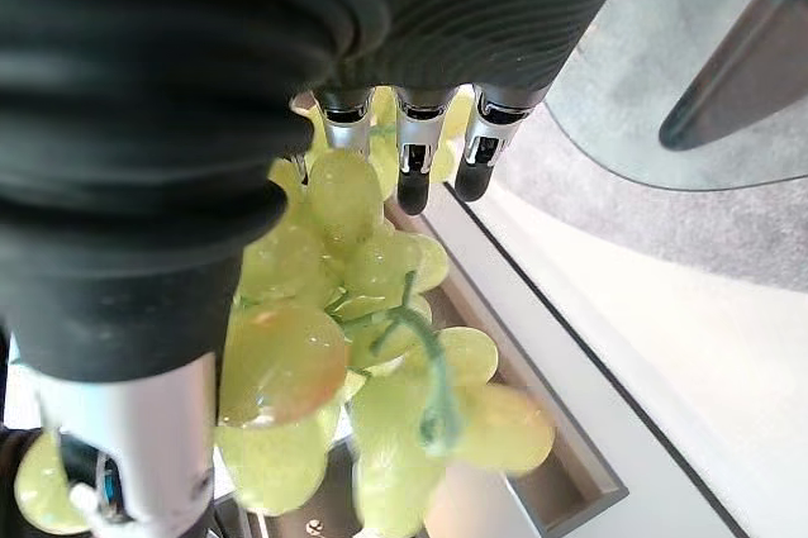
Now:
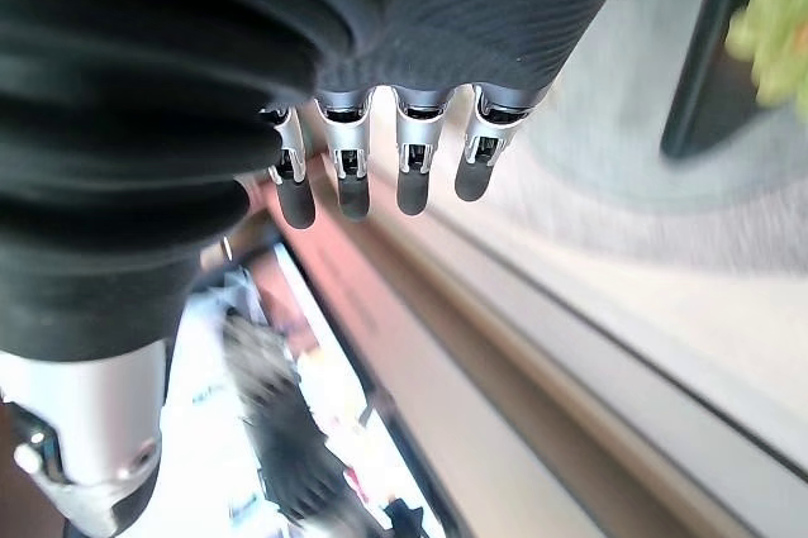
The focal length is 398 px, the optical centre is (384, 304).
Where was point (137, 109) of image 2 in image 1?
on the gripper
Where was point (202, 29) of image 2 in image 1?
on the gripper
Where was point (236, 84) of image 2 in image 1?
on the gripper
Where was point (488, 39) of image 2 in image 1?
on the gripper
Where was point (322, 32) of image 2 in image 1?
on the gripper
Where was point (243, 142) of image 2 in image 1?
on the gripper
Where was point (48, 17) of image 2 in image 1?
on the gripper
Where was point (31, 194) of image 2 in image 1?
on the gripper
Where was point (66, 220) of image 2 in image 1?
on the gripper
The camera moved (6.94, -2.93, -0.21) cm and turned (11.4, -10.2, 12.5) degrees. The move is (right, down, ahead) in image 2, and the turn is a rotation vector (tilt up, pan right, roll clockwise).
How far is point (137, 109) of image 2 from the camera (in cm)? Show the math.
Same point in image 1: it moves with the camera, so can't triangulate
Estimated depth ≈ 4.4 cm
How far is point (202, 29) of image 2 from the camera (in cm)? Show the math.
Same point in image 1: it moves with the camera, so can't triangulate
Estimated depth ≈ 4.2 cm
